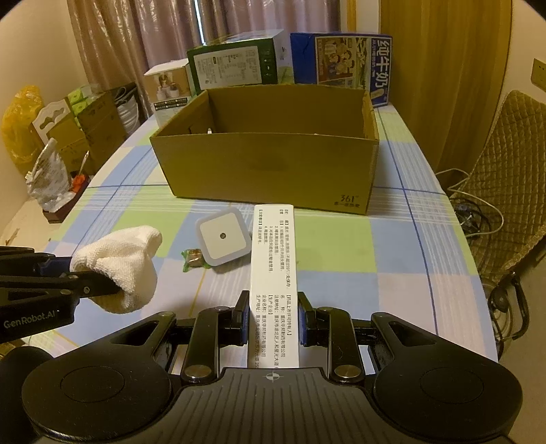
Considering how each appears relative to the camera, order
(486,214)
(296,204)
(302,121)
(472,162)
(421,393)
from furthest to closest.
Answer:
(472,162) → (486,214) → (302,121) → (296,204) → (421,393)

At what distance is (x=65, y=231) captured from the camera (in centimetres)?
41.8

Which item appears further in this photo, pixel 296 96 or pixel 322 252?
pixel 296 96

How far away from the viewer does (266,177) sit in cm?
35.6

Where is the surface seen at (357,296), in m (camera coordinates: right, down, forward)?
(0.101, 0.072, 0.286)

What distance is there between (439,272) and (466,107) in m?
0.75

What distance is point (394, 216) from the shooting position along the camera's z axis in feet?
1.19

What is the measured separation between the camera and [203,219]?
0.32 m

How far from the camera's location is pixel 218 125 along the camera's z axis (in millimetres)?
532

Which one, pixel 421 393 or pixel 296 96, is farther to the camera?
pixel 296 96

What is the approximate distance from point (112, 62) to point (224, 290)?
1.91m

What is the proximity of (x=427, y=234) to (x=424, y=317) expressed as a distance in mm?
136

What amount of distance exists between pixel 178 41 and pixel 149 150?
1150 mm

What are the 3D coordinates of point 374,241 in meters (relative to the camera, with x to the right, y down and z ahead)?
(0.143, 0.008, 0.337)

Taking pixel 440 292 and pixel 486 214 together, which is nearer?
pixel 440 292

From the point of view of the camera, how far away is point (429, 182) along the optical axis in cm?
40.8

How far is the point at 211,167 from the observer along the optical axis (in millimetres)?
365

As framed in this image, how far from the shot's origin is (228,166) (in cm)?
35.5

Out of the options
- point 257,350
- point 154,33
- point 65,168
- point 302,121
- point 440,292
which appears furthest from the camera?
point 154,33

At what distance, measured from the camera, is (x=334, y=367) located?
6.0 cm

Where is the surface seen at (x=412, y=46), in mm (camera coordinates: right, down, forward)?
(417, -560, 513)

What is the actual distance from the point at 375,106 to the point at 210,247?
62.1 cm

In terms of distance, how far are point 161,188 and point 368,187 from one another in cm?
37.7
